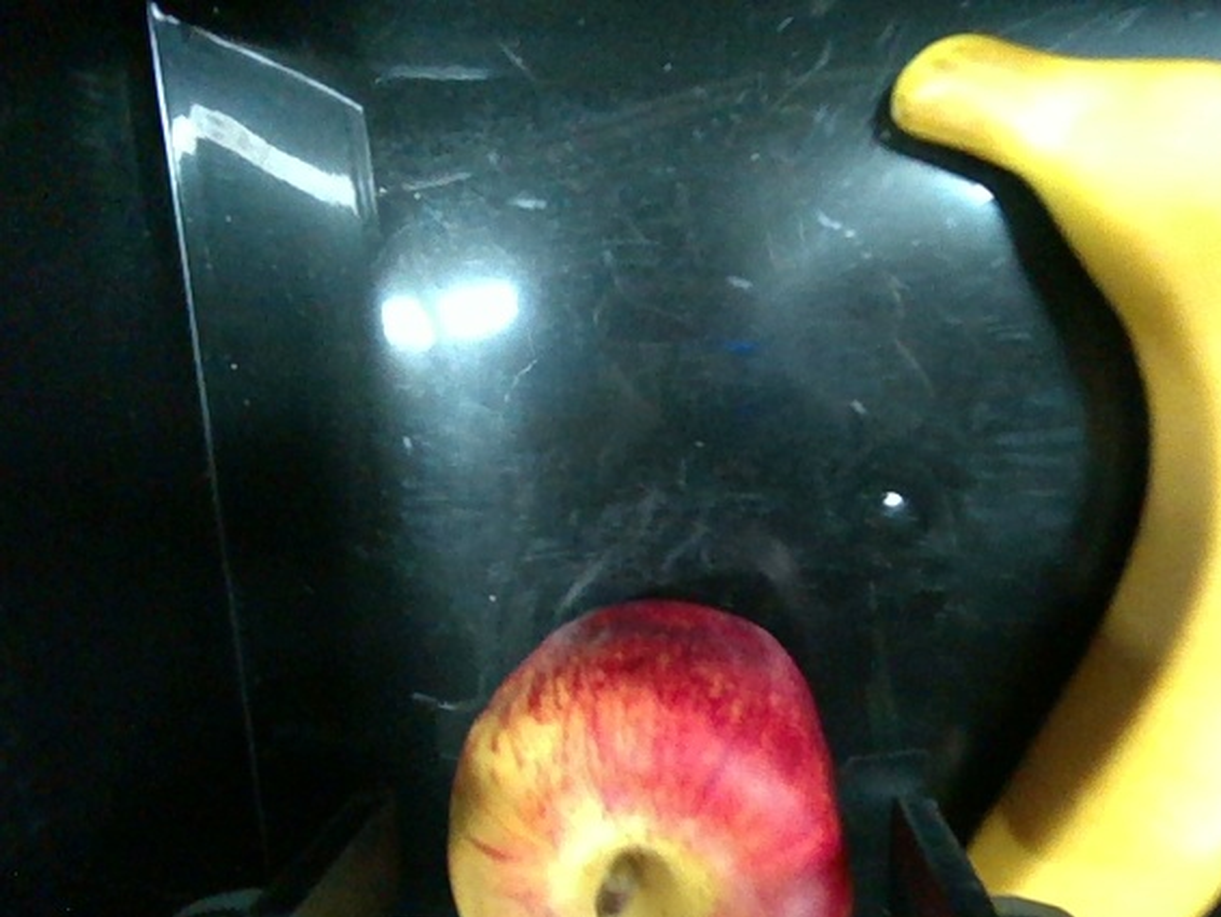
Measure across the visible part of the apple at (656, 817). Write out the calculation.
Actual size ≈ 6.1 cm
Opposite edges: (451, 817), (840, 817)
Size in pixels = 840 - 451 = 389 px
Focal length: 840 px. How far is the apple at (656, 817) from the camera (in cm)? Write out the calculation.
Distance = focal length × actual size / size in pixels = 840 × 6.1 / 389 = 13.2 cm
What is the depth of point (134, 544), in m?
0.167
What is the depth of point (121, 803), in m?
0.164
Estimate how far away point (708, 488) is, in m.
0.177
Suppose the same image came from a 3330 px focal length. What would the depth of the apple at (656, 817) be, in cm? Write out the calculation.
Distance = focal length × actual size / size in pixels = 3330 × 6.1 / 389 = 52.2 cm
